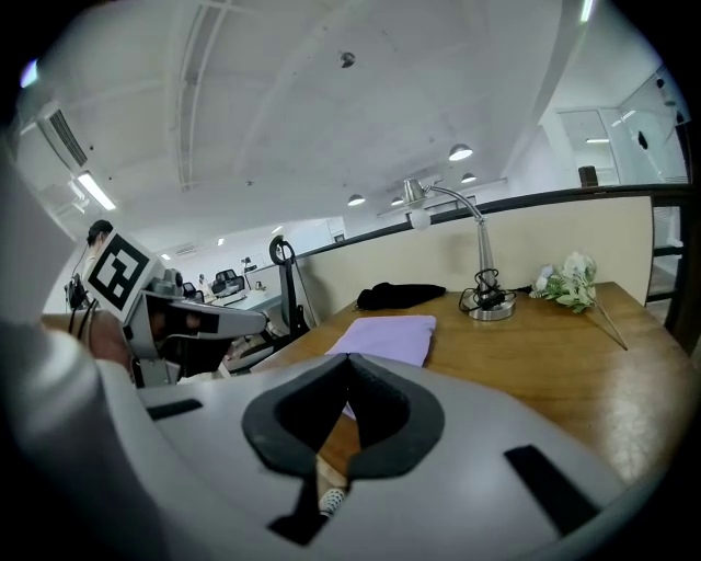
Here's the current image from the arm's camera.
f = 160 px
- From where this photo was taken, how far away is pixel (259, 218)? Measure in mm. Digits only.
= 4040
- From where this photo was taken, how far away is pixel (352, 119)? Measure in mm. Digits only.
= 2571
- From where this photo was taken, how far away is pixel (313, 293)? Measure in mm. Digits only.
= 1166
- From where this photo was taken, how far away is pixel (460, 361)? Measure in mm. Digits only.
= 262
- From where this photo was taken, how far away is pixel (417, 268)? Measure in mm. Digits only.
= 615
